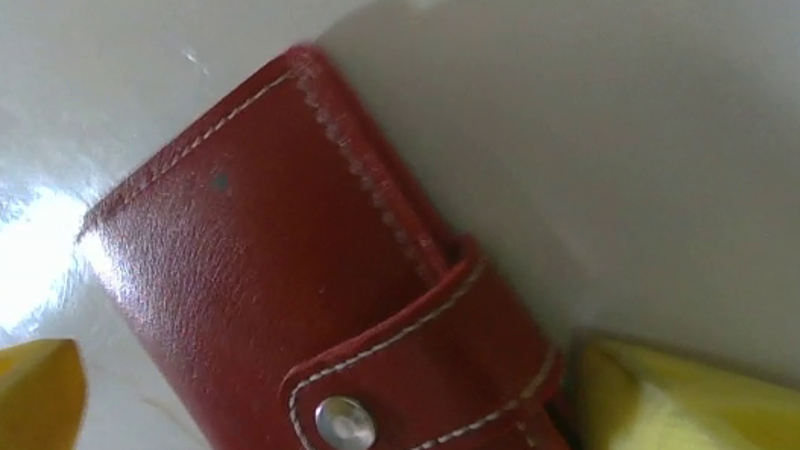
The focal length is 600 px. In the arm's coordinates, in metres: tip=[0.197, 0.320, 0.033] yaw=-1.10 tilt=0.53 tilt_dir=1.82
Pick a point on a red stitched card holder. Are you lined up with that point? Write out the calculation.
Red stitched card holder: pixel (357, 362)
Where the gripper would land: (330, 370)
Offset right in the image ≈ 0.005 m
Offset up in the image ≈ 0.006 m
Image right, in the arm's axes = (cos(yaw), sin(yaw)) = (cos(-1.10), sin(-1.10)) = (0.454, -0.891)
Image up, in the arm's axes = (-sin(yaw), cos(yaw)) = (0.891, 0.454)
Move = offset right × image right + offset up × image up = 0.005 × (0.454, -0.891) + 0.006 × (0.891, 0.454) = (0.008, -0.002) m
Goal = tip + move = (0.197, 0.320) + (0.008, -0.002) = (0.205, 0.318) m
Distance to move = √(0.008² + (-0.002)²) = 0.008 m
Lined up (within 0.02 m)? 0.008 < 0.02, so yes
